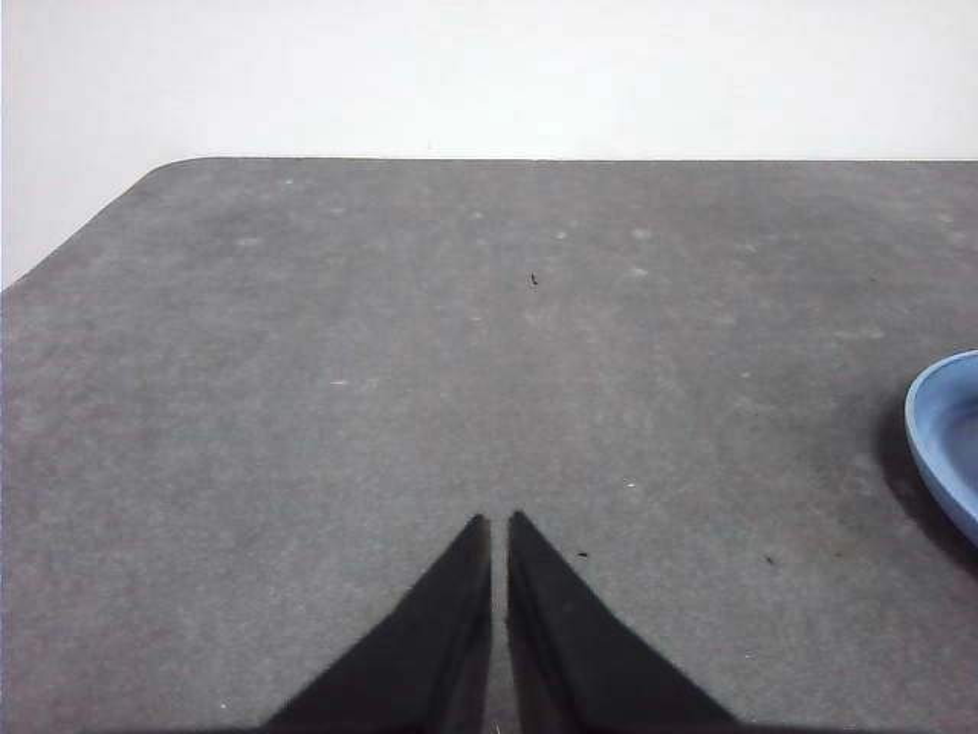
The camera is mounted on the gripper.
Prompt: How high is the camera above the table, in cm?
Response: 21.0 centimetres

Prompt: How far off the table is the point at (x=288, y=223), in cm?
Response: 0.0 centimetres

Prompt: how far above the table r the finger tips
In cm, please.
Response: 11.8 centimetres

